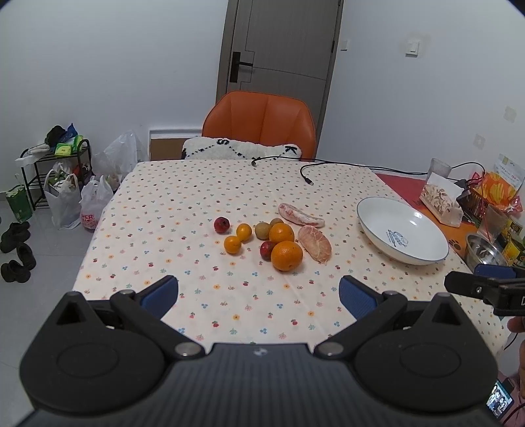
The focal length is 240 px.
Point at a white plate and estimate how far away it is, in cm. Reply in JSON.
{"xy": [398, 229], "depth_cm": 45.0}
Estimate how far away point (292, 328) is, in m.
0.25
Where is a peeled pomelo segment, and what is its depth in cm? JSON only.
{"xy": [312, 239], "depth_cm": 37.3}
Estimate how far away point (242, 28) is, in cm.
132.6
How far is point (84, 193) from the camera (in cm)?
122.4
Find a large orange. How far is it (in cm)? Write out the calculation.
Location: (287, 254)
Endpoints: (270, 256), (303, 256)
Apparent size = 303 - 270 = 33 px
Real size: about 4.3 cm
Distance = focal length * real size / apparent size = 240 * 4.3 / 33 = 31.3 cm
